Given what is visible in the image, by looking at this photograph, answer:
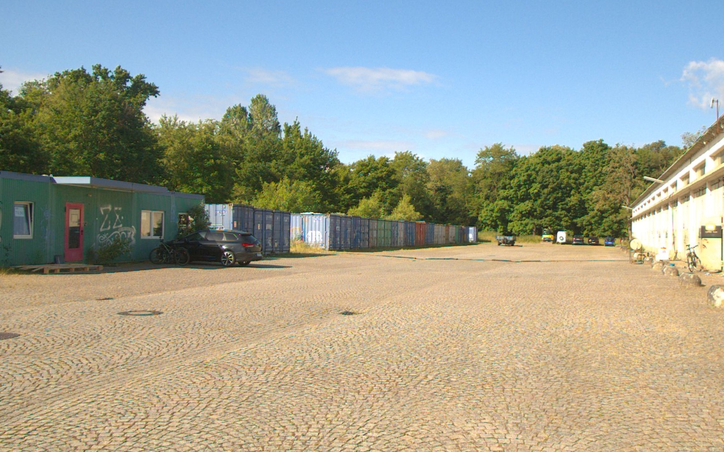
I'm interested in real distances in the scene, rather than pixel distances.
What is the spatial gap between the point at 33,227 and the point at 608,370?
2126 centimetres

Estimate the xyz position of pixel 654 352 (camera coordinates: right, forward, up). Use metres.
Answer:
(3.70, 8.85, -1.52)

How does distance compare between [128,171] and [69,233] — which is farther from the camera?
[128,171]

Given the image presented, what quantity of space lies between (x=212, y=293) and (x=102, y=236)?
11110 mm

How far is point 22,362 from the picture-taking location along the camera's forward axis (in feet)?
27.4

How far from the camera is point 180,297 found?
1728 cm

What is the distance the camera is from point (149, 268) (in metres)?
27.4

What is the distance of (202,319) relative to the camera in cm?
1240

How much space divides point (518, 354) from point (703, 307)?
292 inches

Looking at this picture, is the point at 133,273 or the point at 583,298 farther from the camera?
the point at 133,273

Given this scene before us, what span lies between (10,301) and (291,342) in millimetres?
8409

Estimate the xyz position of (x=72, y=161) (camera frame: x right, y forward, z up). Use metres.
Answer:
(-22.20, 54.71, 4.74)

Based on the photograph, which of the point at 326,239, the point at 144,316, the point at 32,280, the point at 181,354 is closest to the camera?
the point at 181,354

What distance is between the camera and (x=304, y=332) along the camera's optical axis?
11.5m

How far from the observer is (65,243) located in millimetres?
25344

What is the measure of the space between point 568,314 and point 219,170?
64858 mm

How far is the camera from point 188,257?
28449mm

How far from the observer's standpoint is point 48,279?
21.0 m

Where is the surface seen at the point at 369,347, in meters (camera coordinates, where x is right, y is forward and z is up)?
(0.10, 9.79, -1.61)

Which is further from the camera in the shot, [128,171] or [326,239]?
[128,171]

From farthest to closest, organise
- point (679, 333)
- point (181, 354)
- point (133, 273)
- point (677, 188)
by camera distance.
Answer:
point (677, 188)
point (133, 273)
point (679, 333)
point (181, 354)

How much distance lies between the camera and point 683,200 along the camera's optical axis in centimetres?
4229

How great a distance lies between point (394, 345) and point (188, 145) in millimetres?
66587
